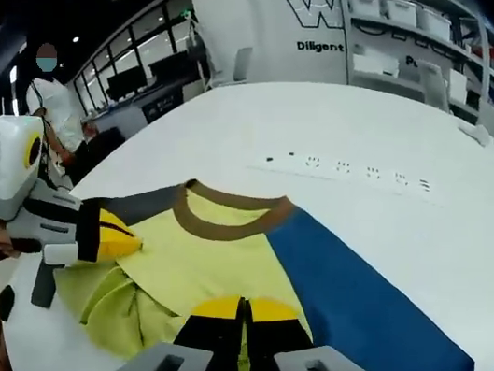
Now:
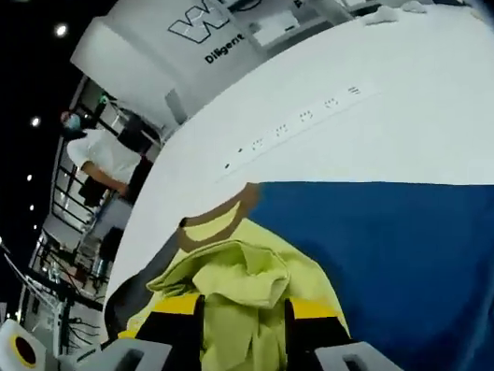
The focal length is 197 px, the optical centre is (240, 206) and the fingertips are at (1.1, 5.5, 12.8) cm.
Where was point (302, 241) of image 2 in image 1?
[306, 297]
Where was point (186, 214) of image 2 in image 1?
[197, 177]
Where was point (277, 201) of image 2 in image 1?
[303, 237]
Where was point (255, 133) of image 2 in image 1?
[312, 148]
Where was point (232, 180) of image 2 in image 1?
[266, 178]
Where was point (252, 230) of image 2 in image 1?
[264, 252]
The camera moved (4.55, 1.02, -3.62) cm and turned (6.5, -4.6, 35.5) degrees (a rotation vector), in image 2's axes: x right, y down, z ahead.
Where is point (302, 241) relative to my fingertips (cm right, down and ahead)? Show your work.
Same point in image 1: (306, 297)
Lens distortion: too large to triangulate
Depth ≈ 15.3 cm
Right of the camera ≈ 5.0 cm
Down from the camera ≈ 2.8 cm
Offset = (right, down, depth) - fingertips = (5.0, 2.8, 15.3) - (1.1, 5.5, 12.8) = (3.9, -2.7, 2.5) cm
If I closed now, would that point be between the fingertips? no
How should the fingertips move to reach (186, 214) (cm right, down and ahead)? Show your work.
Same point in image 1: (197, 177)
Lens distortion: small
Without the rotation = (197, 177) rotated by (-6.5, 4.6, -35.5) degrees = (210, 223)
Shift in x = 210 - 186 = 24 px
Pixels from centre = 210 - 240 = -30 px
Depth = (focal length × move right - pixels from centre × move ahead) / shift = (197 × 4.55 - (-30) × (-3.62)) / 24 = (896.35 - 108.6) / 24 = 787.75 / 24 = 32.8 cm
Right of the camera ≈ -9.3 cm
Down from the camera ≈ 1.3 cm
Offset = (right, down, depth) - fingertips = (-9.3, 1.3, 32.8) - (1.1, 5.5, 12.8) = (-10.4, -4.2, 20.0) cm
If I closed now, would that point be between the fingertips? no
